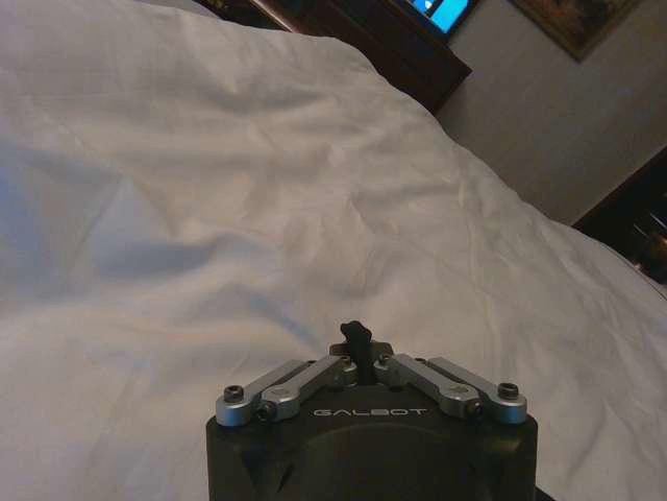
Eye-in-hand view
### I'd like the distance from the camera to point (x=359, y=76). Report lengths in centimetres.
About 112.8 centimetres.

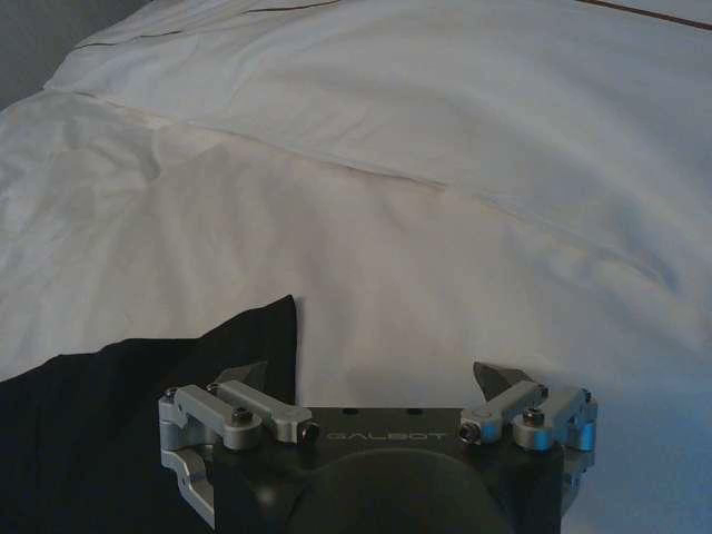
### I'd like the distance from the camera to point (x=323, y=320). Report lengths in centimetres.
About 27.0 centimetres.

